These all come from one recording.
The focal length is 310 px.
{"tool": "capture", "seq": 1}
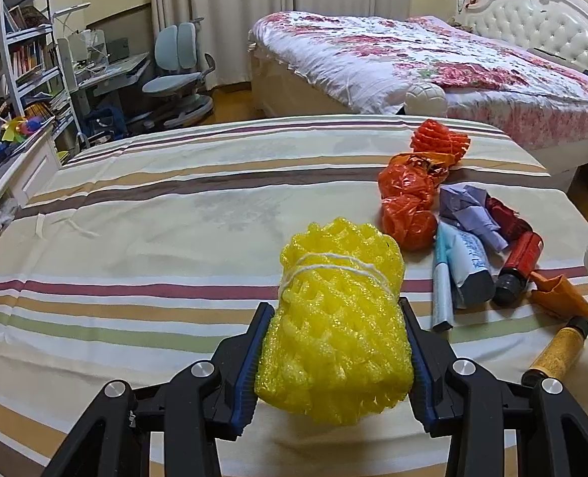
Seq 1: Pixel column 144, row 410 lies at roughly 66mm from the camera.
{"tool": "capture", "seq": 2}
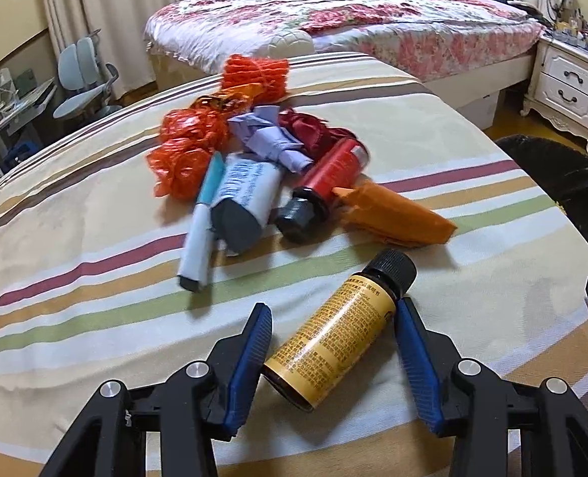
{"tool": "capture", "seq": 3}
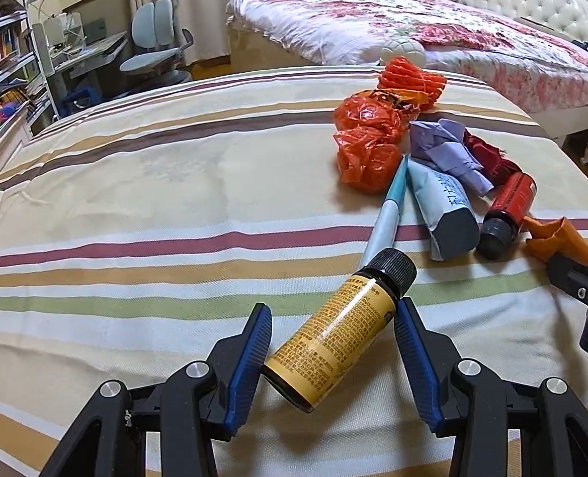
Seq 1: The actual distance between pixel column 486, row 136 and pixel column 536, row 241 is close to 262mm.
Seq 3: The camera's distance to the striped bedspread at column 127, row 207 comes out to 203mm.
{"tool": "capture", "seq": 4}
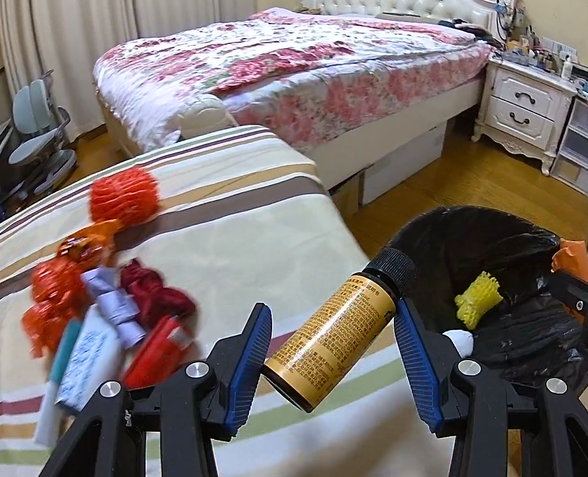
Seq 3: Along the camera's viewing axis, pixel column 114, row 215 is 199mm out.
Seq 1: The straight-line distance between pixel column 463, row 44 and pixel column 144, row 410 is 1885mm.
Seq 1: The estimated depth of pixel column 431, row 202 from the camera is 229mm.
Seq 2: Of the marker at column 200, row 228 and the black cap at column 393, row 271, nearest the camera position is the black cap.
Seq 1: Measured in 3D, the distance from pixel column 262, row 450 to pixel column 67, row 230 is 309mm.
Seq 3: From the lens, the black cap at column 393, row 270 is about 112mm away.
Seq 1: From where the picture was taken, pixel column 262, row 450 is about 133mm away.
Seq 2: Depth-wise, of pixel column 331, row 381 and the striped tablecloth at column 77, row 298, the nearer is pixel column 331, row 381.
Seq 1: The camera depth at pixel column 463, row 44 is 1257mm.
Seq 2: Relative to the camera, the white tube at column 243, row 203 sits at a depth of 139mm.
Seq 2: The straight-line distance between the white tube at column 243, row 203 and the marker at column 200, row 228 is 29mm.
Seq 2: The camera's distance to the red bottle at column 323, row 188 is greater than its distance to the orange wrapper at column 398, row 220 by 22mm.
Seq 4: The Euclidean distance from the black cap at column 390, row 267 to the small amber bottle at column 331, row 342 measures 39mm.
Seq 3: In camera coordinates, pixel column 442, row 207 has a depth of 135mm.
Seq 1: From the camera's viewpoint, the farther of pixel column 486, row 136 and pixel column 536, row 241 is pixel column 486, row 136.
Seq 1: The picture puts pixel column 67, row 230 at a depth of 284mm.
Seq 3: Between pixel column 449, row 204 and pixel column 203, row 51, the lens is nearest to pixel column 449, row 204.
